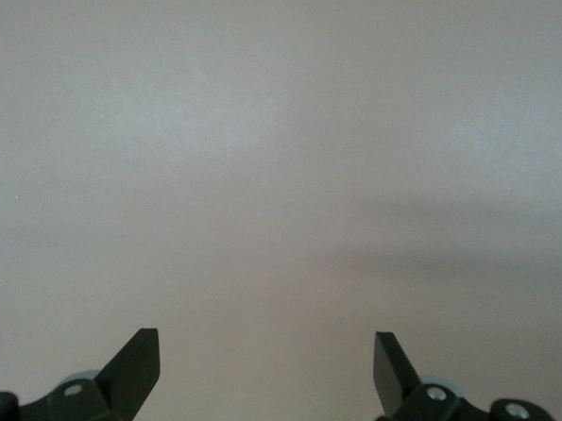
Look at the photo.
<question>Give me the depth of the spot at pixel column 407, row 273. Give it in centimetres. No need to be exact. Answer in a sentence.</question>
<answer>The estimated depth of the spot at pixel column 407, row 273 from the camera is 61 cm.</answer>
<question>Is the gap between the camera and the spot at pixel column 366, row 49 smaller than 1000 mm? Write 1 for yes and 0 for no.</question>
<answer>1</answer>
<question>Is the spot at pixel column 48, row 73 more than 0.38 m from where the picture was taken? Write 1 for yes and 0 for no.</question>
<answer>1</answer>
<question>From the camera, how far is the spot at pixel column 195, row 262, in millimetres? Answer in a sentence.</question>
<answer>Along the camera's viewing axis, the spot at pixel column 195, row 262 is 633 mm out.</answer>
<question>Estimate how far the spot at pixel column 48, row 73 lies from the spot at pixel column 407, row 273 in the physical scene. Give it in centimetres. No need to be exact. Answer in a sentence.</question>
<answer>The Euclidean distance from the spot at pixel column 407, row 273 to the spot at pixel column 48, row 73 measures 68 cm.</answer>
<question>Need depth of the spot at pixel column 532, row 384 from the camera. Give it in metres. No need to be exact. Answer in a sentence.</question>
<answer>Measured from the camera, the spot at pixel column 532, row 384 is 0.61 m away.</answer>
